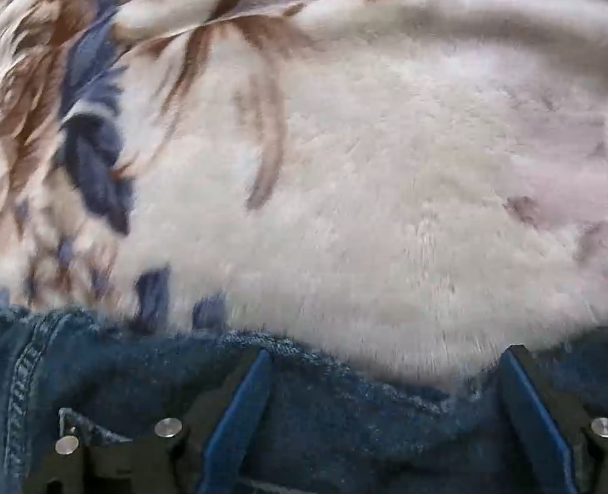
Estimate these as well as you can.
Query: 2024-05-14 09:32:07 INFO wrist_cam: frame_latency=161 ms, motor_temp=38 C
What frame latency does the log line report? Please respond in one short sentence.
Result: The log line reports a frame latency of 161 ms.
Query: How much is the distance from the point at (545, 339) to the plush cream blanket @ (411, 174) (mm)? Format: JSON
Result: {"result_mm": 66}
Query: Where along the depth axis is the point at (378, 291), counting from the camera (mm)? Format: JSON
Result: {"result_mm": 106}
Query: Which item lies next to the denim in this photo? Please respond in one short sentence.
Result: A plush, cream-coloured patterned blanket lies next to the denim.
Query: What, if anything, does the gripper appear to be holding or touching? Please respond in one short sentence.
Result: The gripper's jaws are open with nothing held between them, and they appear to be at or just above the blue denim.
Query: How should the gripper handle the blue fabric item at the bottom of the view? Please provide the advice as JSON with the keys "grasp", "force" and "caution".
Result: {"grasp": "pinch a fold of the fabric between the jaws", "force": "moderate", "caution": "lift slowly and avoid catching the soft fabric beside it"}
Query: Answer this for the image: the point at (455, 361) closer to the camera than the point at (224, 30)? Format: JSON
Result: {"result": true}
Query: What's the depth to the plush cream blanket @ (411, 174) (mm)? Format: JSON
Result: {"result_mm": 106}
